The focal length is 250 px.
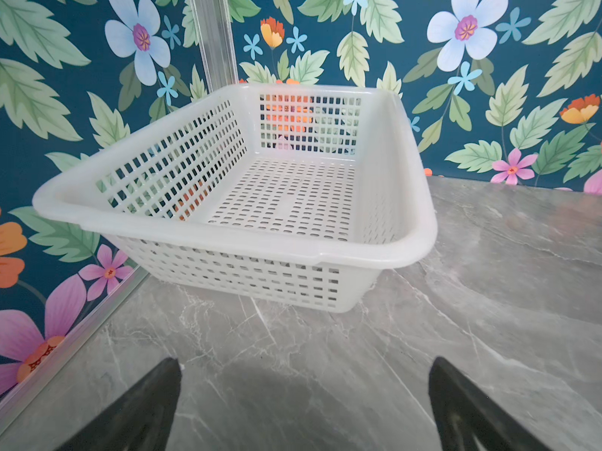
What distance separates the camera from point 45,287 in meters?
0.243

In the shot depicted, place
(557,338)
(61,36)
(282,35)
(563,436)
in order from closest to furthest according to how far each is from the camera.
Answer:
(563,436) → (557,338) → (61,36) → (282,35)

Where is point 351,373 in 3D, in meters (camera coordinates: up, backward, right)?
(-0.102, -0.183, 0.038)

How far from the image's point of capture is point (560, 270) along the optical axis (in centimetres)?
24.8

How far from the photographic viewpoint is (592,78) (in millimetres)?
317

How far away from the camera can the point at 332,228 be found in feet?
0.988

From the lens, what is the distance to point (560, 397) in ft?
0.548

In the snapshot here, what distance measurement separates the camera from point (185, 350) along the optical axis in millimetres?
201

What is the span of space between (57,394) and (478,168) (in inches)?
21.85

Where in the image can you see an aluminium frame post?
(215, 42)

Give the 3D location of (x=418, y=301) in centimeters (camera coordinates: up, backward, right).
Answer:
(-6.5, -22.6, 10.7)

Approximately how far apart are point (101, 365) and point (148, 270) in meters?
0.072

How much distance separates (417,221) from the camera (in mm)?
141

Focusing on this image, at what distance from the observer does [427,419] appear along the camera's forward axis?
16.0 centimetres

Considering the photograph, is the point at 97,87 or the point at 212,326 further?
the point at 97,87

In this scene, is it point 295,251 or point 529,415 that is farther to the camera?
point 529,415

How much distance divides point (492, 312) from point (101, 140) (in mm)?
418

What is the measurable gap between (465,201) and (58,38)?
0.473 m
